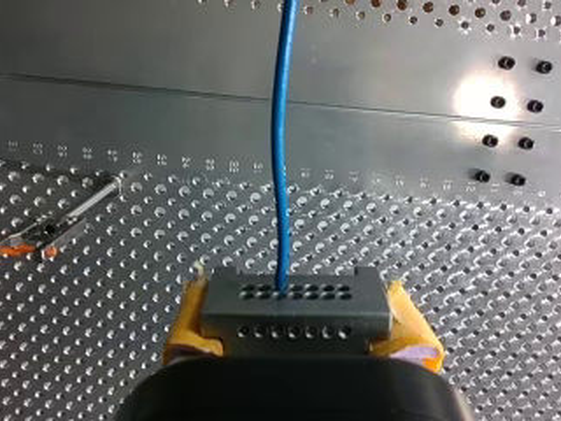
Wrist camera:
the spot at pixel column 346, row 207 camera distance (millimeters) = 452
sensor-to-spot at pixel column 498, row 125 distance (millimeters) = 429
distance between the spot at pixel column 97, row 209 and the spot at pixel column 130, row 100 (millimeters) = 97
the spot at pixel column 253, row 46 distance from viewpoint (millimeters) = 413
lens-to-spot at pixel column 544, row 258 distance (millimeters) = 461
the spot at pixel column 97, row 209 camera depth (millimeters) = 450
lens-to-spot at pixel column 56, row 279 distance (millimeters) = 471
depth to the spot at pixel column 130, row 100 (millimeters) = 425
